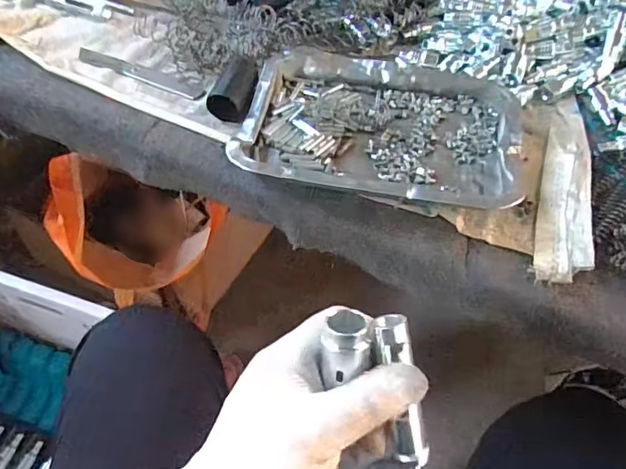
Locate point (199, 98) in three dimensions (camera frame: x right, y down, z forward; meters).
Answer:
(-0.115, -0.138, 0.523)

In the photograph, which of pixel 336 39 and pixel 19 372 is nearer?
pixel 336 39

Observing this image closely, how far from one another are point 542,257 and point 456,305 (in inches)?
3.16

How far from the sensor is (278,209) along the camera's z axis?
0.468 m

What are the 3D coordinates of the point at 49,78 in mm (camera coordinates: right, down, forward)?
(-267, -159, 531)

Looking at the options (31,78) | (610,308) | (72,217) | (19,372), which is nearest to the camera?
(610,308)

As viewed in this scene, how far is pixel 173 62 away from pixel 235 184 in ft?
0.589

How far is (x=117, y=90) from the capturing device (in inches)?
20.64

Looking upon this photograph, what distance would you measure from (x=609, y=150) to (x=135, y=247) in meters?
0.799

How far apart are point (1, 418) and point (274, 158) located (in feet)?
2.363

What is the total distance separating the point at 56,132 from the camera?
21.56 inches

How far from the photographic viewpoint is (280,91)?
51.9cm

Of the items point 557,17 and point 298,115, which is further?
point 557,17

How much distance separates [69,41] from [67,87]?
0.079m

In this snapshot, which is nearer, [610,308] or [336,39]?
[610,308]

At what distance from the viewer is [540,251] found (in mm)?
409

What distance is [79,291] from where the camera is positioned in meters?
1.117

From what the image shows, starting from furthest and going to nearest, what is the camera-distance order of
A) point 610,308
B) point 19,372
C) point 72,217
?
1. point 19,372
2. point 72,217
3. point 610,308

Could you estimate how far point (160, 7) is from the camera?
60.4cm

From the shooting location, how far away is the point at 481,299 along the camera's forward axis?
40.3 cm

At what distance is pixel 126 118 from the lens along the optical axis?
1.661ft

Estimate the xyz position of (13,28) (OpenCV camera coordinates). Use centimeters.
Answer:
(-32.1, -22.1, 56.4)

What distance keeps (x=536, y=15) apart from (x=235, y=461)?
22.15 inches
